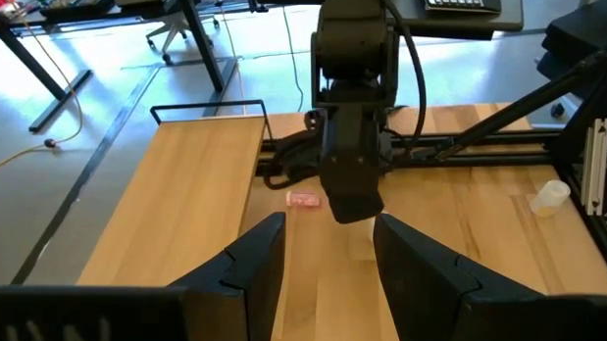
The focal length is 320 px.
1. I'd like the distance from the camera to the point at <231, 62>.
2.60 meters
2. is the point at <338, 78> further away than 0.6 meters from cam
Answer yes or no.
no
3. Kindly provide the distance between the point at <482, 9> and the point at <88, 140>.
2.43 meters
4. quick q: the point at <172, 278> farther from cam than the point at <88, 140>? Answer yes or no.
no
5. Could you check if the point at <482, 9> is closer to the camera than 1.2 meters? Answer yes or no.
yes
